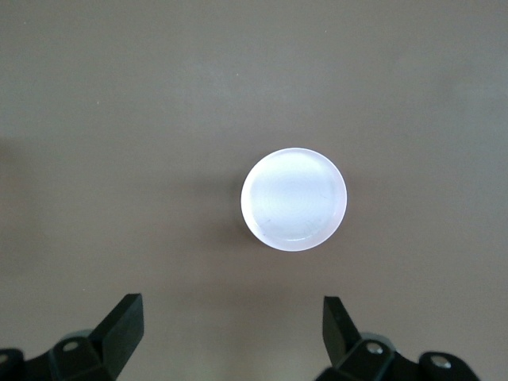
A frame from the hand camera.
What's the move from fingertips to the pale pink plate located at (x=294, y=198), per gripper axis?
right by 8.4 centimetres, up by 0.2 centimetres, forward by 39.1 centimetres
